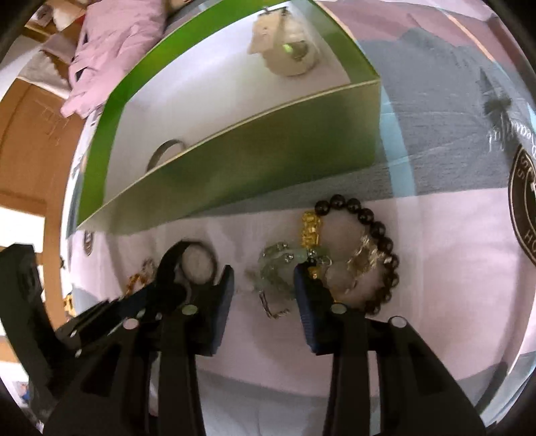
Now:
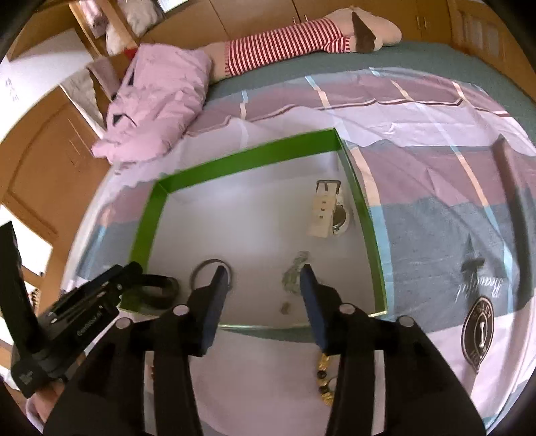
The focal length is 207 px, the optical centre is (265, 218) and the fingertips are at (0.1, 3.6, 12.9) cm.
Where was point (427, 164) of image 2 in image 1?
[409, 12]
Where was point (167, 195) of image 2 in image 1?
[124, 105]
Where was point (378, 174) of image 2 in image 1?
[347, 20]
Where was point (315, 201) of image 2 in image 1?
[256, 25]
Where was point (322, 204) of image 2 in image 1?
[265, 24]
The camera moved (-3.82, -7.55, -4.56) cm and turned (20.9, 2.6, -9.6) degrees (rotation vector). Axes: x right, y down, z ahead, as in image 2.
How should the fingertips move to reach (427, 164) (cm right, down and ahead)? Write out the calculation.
Same point in image 1: (409, 12)
Lens distortion: too large to triangulate
Depth ~ 21.1 cm
Right of the camera ~ 22.3 cm
Down from the camera ~ -7.4 cm
From the fingertips = (right, down, depth) - fingertips = (22.3, -7.4, 21.1) - (0.1, 3.6, 12.9) = (22.2, -11.0, 8.2) cm
Between the fingers? no
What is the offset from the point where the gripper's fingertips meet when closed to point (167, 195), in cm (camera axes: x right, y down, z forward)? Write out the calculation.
Same point in image 1: (124, 105)
Lens distortion: too large to triangulate
Depth ~ 30.6 cm
Right of the camera ~ -15.7 cm
Down from the camera ~ -3.8 cm
From the fingertips = (right, down, depth) - fingertips = (-15.7, -3.8, 30.6) - (0.1, 3.6, 12.9) = (-15.8, -7.4, 17.7) cm
Between the fingers? no
